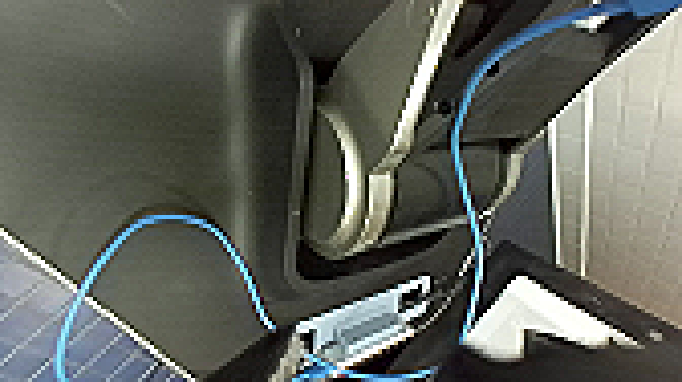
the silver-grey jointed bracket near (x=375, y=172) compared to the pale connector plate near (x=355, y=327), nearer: silver-grey jointed bracket
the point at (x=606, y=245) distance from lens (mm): 1439
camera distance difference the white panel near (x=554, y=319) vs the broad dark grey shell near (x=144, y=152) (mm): 596
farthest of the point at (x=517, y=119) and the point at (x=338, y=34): point at (x=338, y=34)
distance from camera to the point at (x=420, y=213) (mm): 265
